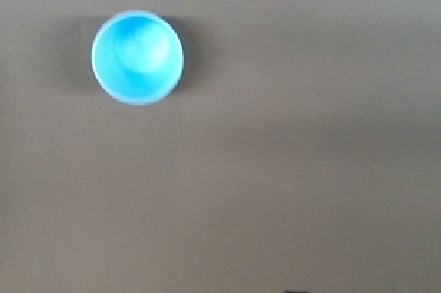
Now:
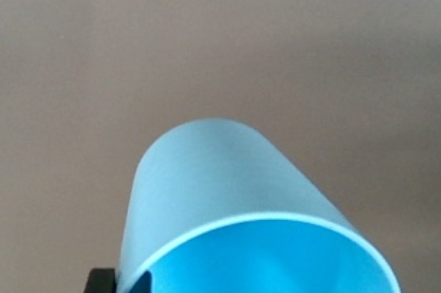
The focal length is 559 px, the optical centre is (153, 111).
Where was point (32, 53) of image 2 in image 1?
[127, 138]
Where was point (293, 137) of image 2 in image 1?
[364, 214]
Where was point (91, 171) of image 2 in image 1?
[175, 247]
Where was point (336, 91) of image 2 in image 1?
[403, 171]
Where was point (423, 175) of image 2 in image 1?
out of view
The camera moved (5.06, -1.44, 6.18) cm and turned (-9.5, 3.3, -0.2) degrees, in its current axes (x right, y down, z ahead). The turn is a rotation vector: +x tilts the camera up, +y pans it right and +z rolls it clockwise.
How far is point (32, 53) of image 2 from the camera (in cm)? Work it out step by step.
Match in image 1: (127, 138)
Lens distortion: small
Without the rotation = (127, 138) rotated by (9.5, -3.3, 0.2) degrees = (94, 45)
Shift in x = 94 - 32 = 62 px
Pixels from centre = 94 - 153 = -59 px
Depth = (focal length · move right - pixels from centre · move ahead) / shift = (559 · 5.06 - (-59) · 6.18) / 62 = (2828.54 - (-364.62)) / 62 = 3193.16 / 62 = 51.5 cm
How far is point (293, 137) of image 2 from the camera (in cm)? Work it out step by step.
Match in image 1: (364, 214)
Lens distortion: small
Without the rotation = (364, 214) rotated by (9.5, -3.3, 0.2) degrees = (325, 120)
Shift in x = 325 - 293 = 32 px
Pixels from centre = 325 - 153 = 172 px
Depth = (focal length · move right - pixels from centre · move ahead) / shift = (559 · 5.06 - 172 · 6.18) / 32 = (2828.54 - 1062.96) / 32 = 1765.58 / 32 = 55.2 cm
